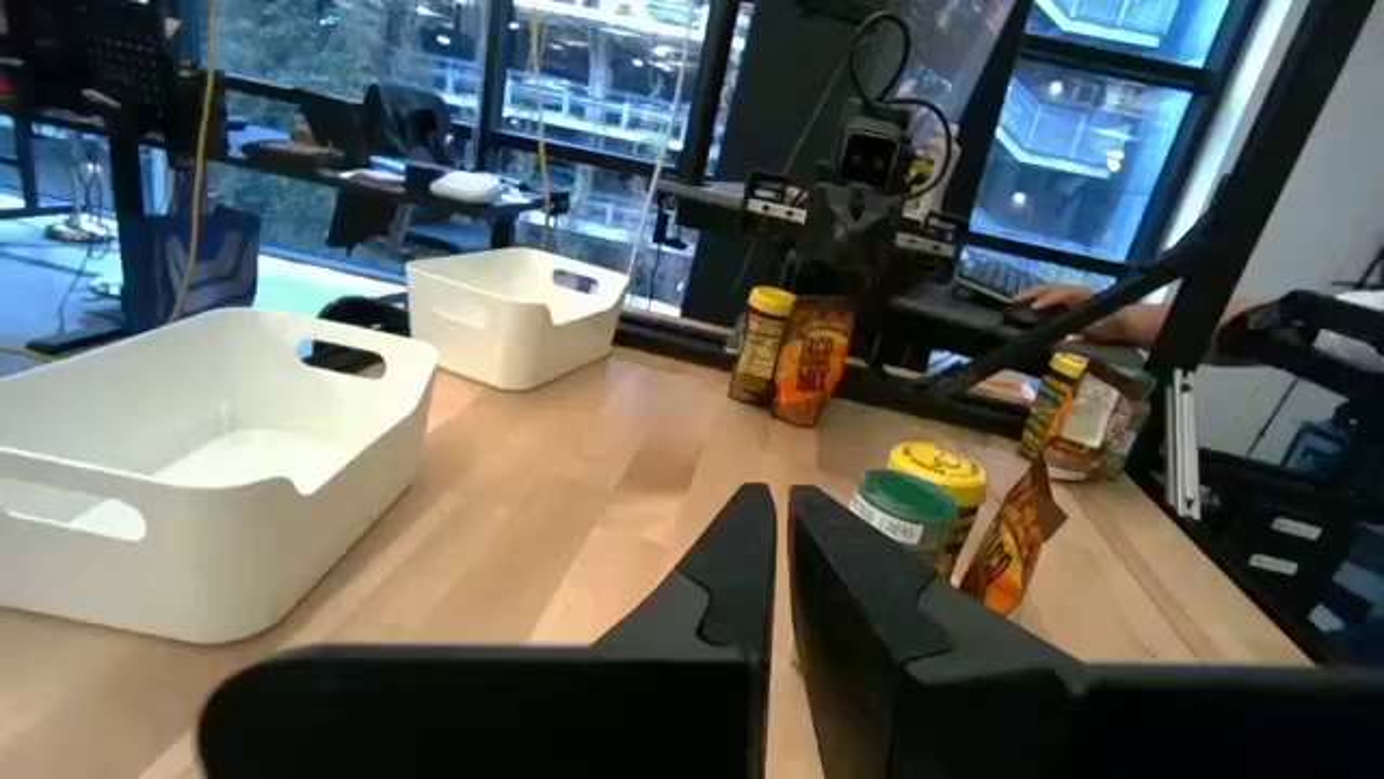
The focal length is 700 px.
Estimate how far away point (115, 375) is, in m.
0.345
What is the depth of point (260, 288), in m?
3.085
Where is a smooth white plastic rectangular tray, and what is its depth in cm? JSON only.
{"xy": [208, 461], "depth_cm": 40.2}
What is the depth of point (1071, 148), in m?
3.232
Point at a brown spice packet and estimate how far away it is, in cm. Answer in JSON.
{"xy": [1030, 518], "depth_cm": 31.4}
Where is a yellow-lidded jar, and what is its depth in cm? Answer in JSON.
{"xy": [920, 457], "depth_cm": 34.5}
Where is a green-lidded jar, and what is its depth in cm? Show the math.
Pixel: (900, 505)
Opposite edges: (856, 487), (945, 532)
Apparent span = √((945 − 856)² + (532 − 487)²) = 100 px
Real span ≈ 4.1 cm
Depth = focal length × real span ÷ apparent span = 700 × 4.1 ÷ 100 = 28.7 cm
